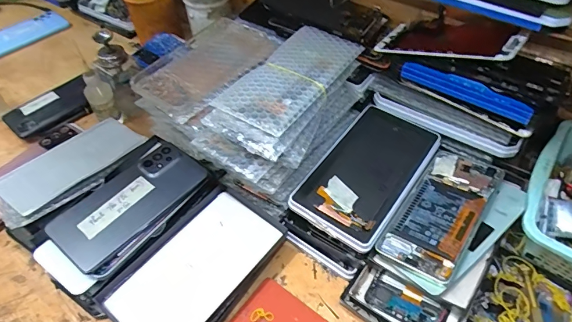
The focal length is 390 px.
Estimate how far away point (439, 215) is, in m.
0.400
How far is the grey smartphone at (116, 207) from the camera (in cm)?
41.6
